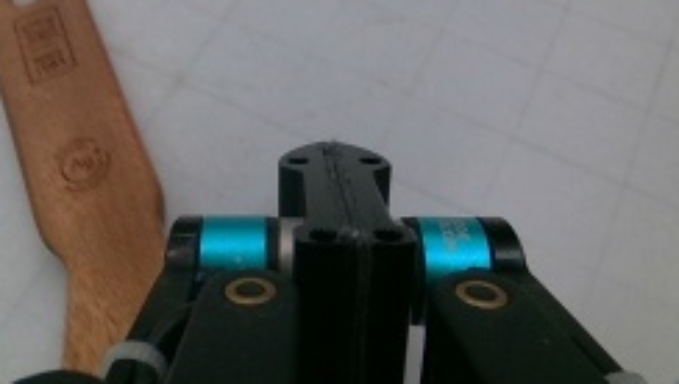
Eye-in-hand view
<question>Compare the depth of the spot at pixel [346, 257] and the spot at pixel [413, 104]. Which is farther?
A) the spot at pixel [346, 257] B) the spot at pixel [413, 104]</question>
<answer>B) the spot at pixel [413, 104]</answer>
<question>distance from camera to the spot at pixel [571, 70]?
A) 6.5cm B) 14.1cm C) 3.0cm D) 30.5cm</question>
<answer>B) 14.1cm</answer>
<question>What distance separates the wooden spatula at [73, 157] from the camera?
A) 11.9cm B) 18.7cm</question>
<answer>A) 11.9cm</answer>
